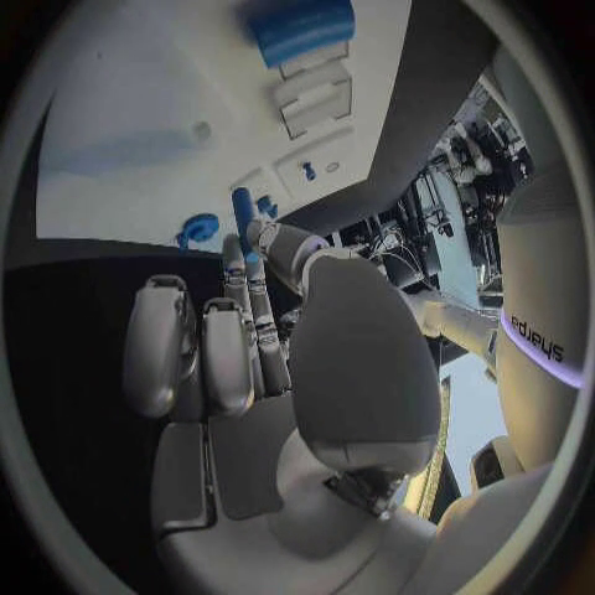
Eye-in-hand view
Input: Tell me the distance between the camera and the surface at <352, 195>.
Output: roughly 385 mm
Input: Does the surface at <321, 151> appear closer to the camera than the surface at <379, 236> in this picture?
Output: yep
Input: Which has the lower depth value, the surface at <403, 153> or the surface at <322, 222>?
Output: the surface at <403, 153>
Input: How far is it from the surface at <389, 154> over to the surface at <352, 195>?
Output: roughly 144 mm
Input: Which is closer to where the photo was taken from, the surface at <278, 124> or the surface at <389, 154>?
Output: the surface at <278, 124>
